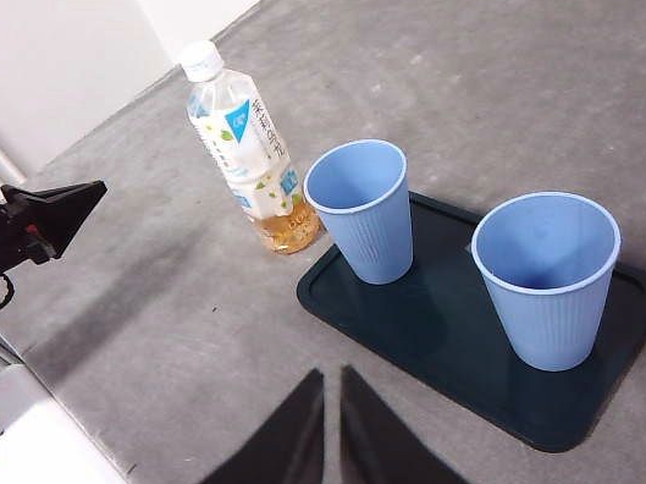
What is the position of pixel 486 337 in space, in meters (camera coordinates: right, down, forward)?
(0.123, 0.072, 0.413)

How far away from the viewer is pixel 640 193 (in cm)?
46.3

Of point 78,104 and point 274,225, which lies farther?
point 78,104

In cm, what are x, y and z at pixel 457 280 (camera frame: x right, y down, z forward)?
(11.2, 3.2, 45.8)

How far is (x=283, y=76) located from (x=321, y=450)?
73.3 centimetres

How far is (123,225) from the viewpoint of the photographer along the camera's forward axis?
2.177ft

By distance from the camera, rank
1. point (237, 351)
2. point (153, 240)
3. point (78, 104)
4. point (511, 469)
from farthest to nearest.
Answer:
1. point (78, 104)
2. point (153, 240)
3. point (237, 351)
4. point (511, 469)

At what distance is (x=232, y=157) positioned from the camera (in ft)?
1.466

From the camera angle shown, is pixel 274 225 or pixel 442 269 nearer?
pixel 442 269

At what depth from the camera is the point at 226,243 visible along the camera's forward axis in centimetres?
58.3

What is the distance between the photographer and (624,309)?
15.58 inches

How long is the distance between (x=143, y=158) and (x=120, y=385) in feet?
1.178

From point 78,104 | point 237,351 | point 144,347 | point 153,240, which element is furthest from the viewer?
point 78,104

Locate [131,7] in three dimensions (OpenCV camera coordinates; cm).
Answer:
(-46.3, -56.6, 135.7)

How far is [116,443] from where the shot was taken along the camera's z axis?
17.99 inches

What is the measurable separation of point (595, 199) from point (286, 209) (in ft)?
0.883

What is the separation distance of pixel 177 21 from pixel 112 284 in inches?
36.70

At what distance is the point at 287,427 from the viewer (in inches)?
3.66

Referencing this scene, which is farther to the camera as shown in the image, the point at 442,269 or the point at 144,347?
the point at 144,347

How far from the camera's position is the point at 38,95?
4.204 feet

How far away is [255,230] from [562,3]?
0.486m

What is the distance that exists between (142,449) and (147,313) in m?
0.145

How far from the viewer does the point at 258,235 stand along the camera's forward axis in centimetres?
57.6
